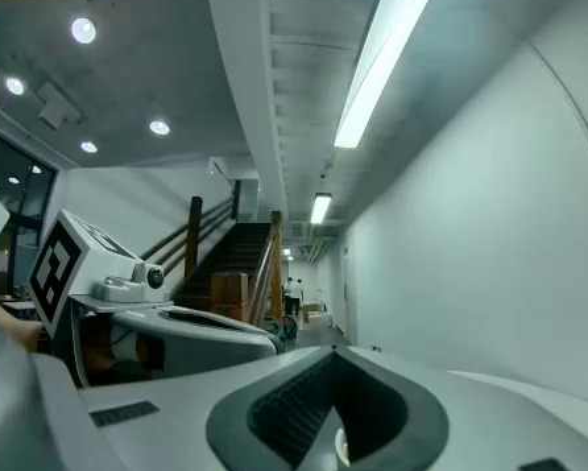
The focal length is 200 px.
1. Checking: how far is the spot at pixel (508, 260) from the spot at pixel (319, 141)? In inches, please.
72.1 inches.
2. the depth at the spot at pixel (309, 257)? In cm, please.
483.8 centimeters.
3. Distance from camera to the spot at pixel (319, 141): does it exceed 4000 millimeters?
No.
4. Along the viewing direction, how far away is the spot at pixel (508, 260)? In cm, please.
54.7 centimeters.
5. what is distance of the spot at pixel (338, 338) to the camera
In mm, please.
3670 millimeters.
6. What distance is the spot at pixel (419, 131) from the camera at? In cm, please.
124.5 centimeters.
